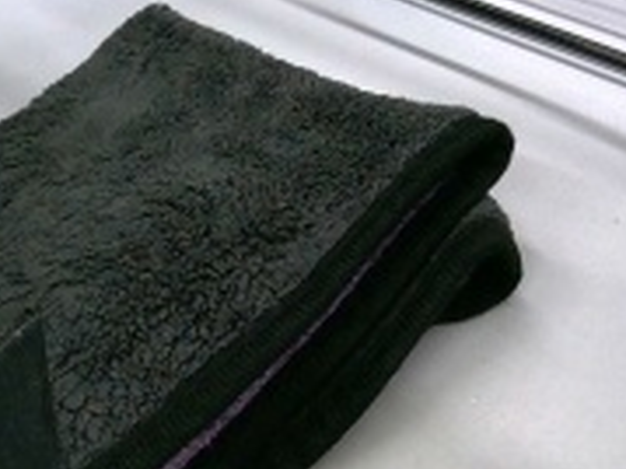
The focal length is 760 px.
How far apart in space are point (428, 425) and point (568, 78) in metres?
0.119

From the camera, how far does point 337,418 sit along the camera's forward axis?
16.2cm

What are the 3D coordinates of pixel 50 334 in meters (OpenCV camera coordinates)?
(-0.055, 0.021, 0.158)

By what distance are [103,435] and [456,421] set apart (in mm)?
73

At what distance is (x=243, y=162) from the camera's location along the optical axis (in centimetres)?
18.7

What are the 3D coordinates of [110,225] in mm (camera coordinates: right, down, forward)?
(-48, -2, 180)

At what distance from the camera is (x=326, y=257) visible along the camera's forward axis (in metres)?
0.154

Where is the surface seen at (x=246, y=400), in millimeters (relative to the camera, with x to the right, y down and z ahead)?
(-13, 34, 152)

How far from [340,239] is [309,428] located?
0.134ft

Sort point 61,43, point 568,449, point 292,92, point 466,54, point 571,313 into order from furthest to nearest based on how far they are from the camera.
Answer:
point 61,43
point 466,54
point 292,92
point 571,313
point 568,449

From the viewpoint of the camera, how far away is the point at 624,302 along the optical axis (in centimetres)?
17.2

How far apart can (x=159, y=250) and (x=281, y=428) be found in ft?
0.156

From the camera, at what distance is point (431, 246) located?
0.166 metres

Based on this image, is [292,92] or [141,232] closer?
[141,232]

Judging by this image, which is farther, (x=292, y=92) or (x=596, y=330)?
(x=292, y=92)

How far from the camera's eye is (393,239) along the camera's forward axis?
16.5cm

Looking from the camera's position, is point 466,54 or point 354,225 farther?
point 466,54

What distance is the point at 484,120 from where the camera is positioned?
16.9 cm

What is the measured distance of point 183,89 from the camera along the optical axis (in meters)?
0.221

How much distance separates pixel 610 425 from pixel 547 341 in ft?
0.076

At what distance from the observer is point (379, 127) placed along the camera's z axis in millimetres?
182

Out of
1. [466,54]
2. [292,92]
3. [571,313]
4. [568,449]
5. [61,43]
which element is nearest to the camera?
[568,449]

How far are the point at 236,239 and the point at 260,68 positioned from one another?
0.233 ft
